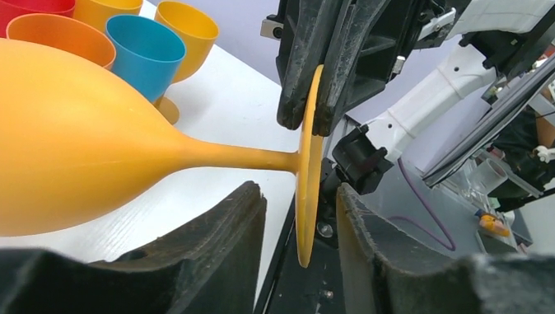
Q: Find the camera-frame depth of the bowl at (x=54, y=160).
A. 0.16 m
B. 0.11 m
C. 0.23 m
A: B.
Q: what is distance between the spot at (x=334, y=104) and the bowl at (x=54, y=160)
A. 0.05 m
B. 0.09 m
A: B.
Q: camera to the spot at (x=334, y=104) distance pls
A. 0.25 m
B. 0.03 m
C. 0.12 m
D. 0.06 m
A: C.
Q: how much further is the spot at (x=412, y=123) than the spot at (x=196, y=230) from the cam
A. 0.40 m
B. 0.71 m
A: A.
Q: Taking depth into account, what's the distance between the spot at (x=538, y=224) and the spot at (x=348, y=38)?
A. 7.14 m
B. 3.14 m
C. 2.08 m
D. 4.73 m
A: B.
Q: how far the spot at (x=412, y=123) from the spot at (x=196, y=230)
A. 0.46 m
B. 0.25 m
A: A.
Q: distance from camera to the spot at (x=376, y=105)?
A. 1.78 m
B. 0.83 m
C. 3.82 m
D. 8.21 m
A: B.
